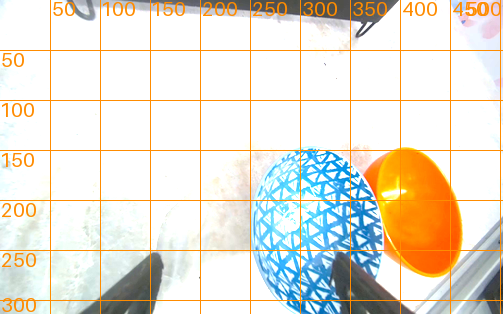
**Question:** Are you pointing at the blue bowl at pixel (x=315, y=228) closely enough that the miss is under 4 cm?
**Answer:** no

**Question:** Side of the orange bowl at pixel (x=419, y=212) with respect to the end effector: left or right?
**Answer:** right

